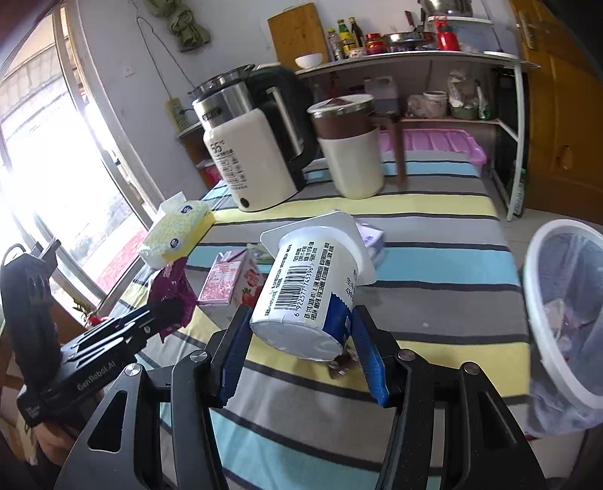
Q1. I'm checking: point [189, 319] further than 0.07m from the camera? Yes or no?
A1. yes

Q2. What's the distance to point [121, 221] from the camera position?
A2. 2.224m

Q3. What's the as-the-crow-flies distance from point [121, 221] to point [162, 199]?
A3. 1.718m

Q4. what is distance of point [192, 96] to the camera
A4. 1.160m

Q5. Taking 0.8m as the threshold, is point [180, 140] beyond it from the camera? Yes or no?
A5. yes

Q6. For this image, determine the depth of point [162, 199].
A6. 1.193m

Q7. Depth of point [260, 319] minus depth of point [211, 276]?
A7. -0.113m

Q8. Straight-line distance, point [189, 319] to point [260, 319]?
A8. 0.110m

